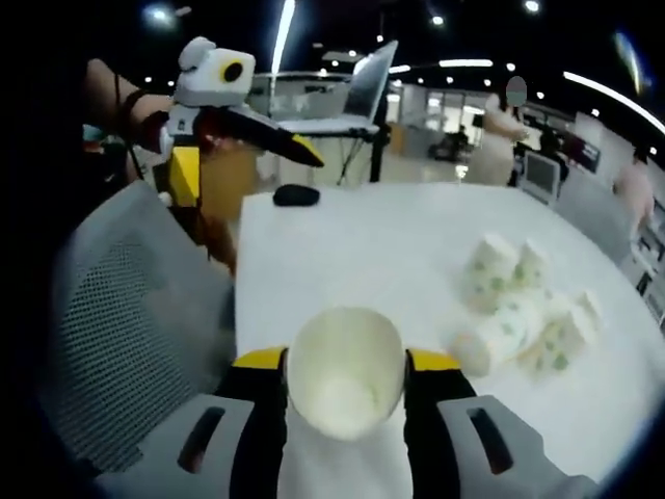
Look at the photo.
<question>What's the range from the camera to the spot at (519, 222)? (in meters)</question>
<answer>The spot at (519, 222) sits about 0.468 m away.</answer>
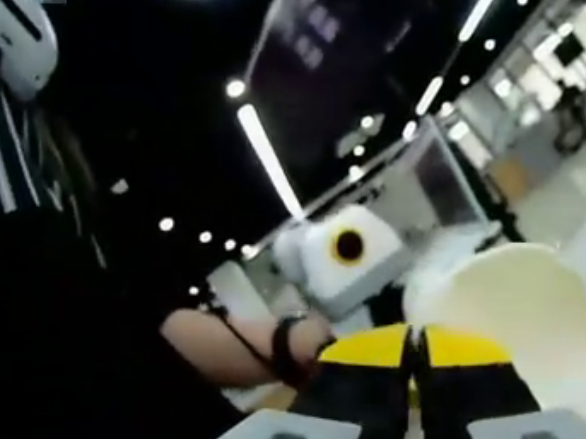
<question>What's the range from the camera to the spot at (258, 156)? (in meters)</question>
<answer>The spot at (258, 156) sits about 4.544 m away.</answer>
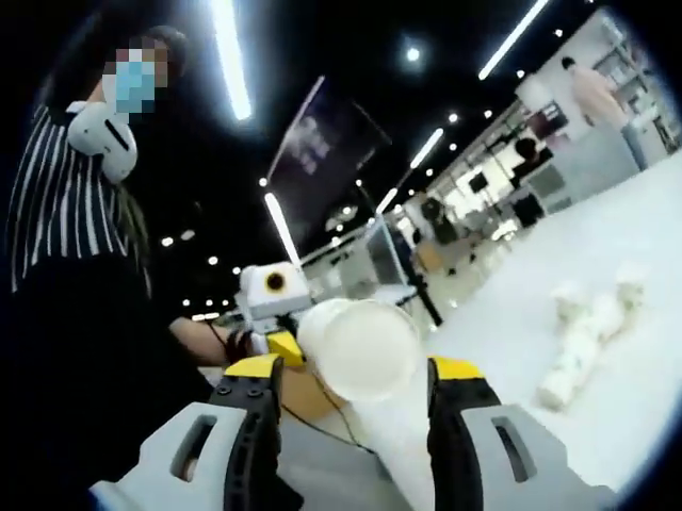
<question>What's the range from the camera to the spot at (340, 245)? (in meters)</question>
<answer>The spot at (340, 245) sits about 6.156 m away.</answer>
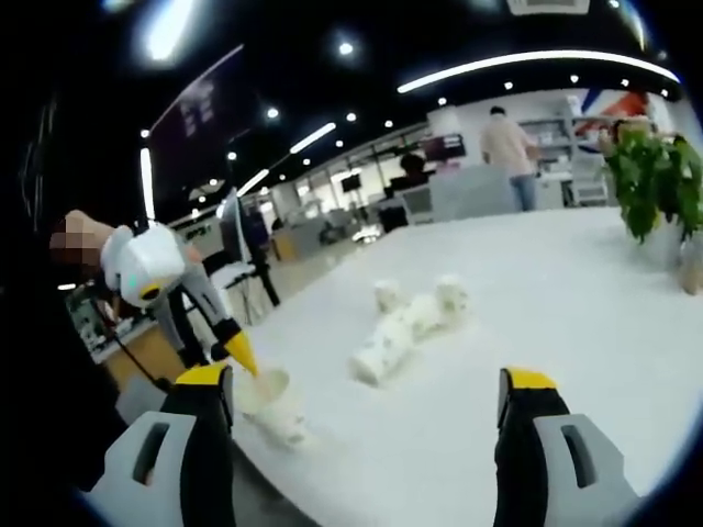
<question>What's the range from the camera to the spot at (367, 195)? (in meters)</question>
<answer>The spot at (367, 195) sits about 5.405 m away.</answer>
